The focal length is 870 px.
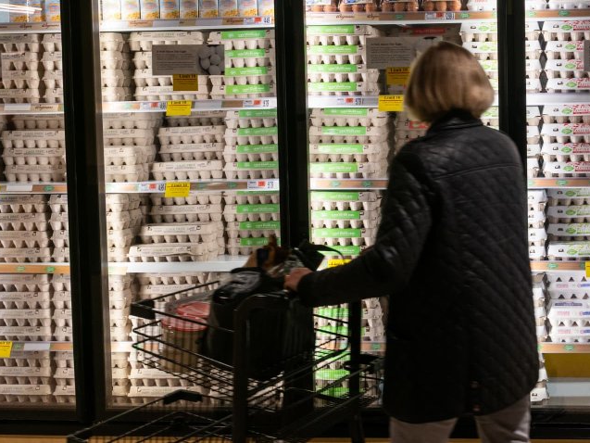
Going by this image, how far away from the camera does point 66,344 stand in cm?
377

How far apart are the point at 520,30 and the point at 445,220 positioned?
5.33ft

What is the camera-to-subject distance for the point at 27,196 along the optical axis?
3868 millimetres

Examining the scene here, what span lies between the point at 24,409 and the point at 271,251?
6.47 ft

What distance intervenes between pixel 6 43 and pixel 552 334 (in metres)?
2.66

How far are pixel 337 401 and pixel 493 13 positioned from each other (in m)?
1.93

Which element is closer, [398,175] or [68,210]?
[398,175]

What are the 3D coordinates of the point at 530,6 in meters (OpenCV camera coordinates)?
(0.97, -0.89, 3.58)

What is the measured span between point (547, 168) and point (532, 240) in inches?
12.3

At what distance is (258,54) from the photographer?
369 centimetres

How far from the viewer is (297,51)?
3.40 metres

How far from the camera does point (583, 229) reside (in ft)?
12.1

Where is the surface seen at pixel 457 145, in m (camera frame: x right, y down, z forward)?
(0.37, -0.17, 1.99)

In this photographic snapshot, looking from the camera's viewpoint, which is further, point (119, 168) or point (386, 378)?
point (119, 168)

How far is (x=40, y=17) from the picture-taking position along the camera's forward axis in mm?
3666

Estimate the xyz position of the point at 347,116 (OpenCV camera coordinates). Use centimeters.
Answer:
(23, -45, 373)

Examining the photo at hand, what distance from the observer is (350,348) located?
234cm

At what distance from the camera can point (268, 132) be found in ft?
12.4

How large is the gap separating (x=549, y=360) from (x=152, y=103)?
204cm

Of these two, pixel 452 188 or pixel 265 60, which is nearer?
pixel 452 188

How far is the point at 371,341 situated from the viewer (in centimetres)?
377
